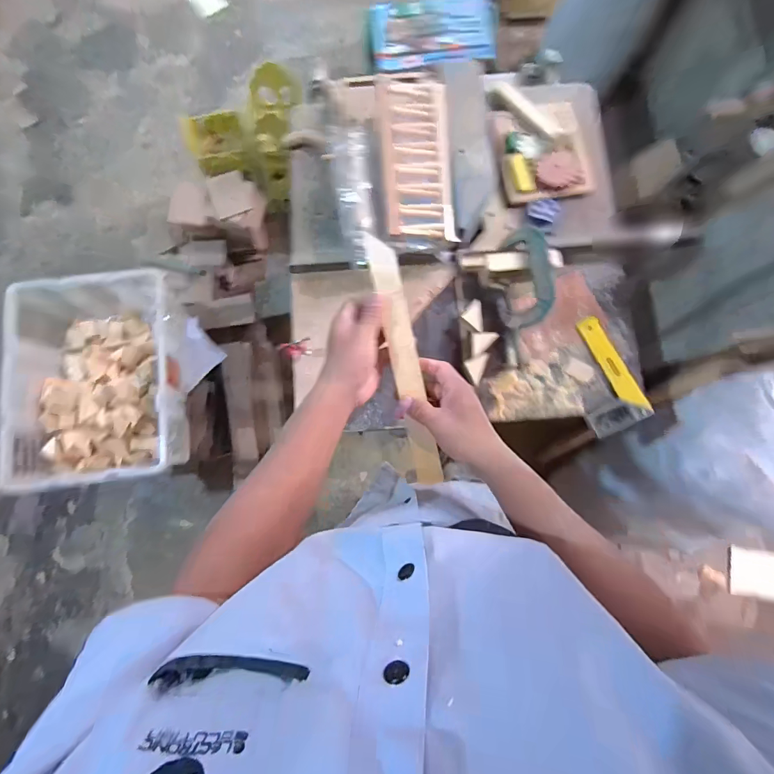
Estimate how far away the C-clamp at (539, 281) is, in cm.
66.6
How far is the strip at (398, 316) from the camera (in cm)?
47.3
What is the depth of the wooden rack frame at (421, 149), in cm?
67.1
